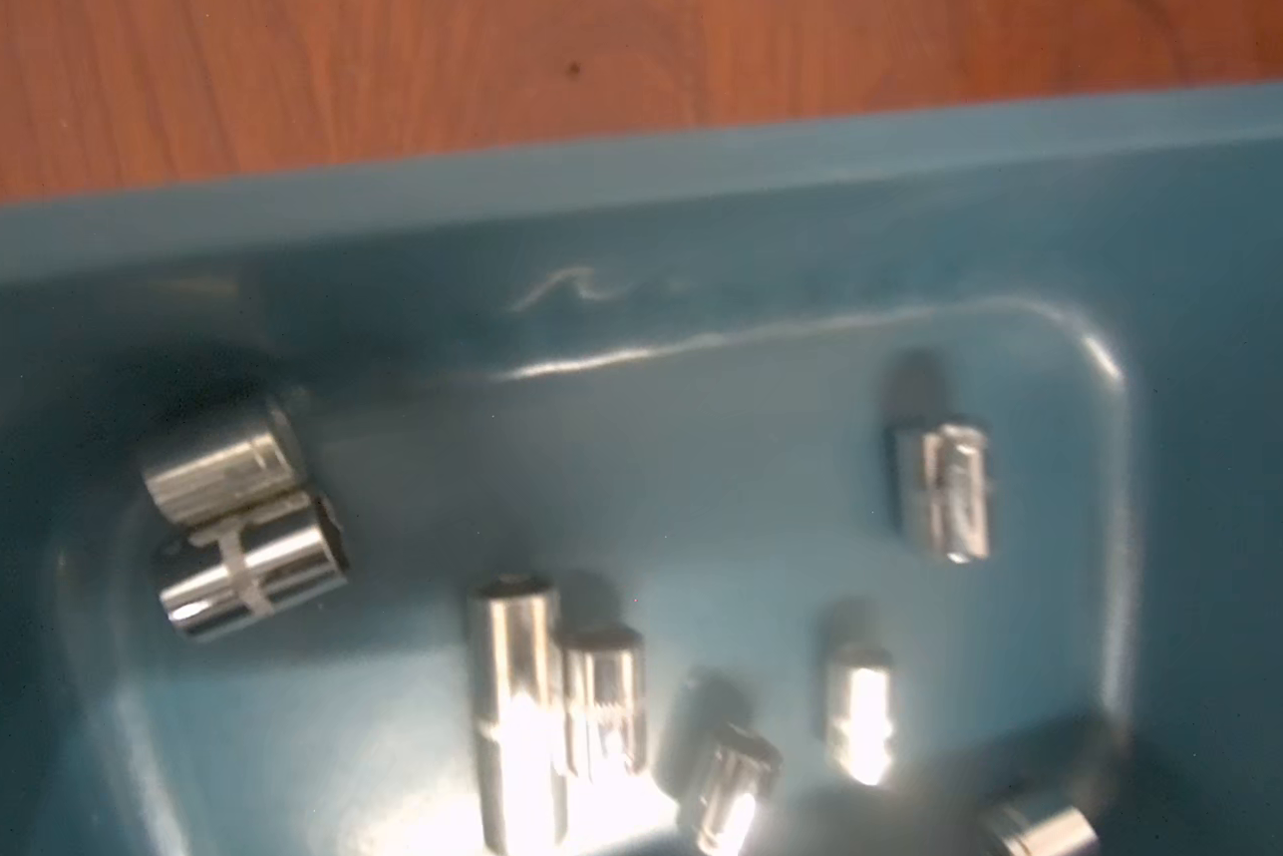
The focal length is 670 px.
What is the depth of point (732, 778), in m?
0.140
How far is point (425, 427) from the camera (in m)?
0.124
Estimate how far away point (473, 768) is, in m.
0.138
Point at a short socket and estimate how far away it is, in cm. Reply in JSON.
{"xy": [609, 649], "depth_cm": 12.8}
